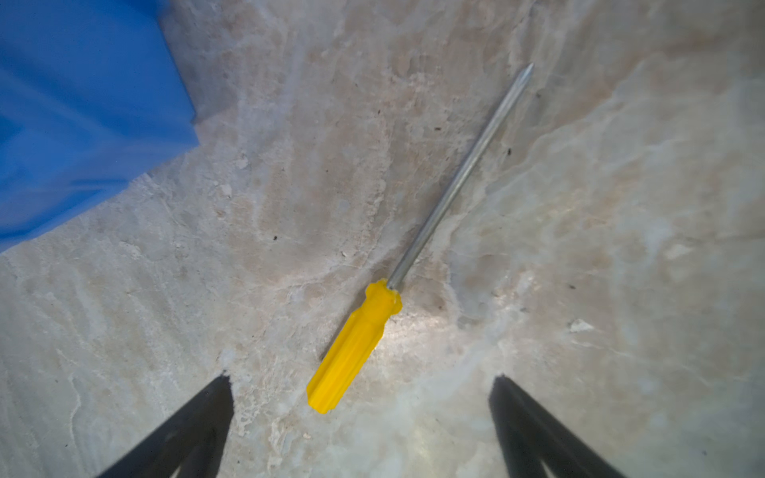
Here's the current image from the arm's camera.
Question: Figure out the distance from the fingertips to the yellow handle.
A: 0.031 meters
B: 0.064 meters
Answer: A

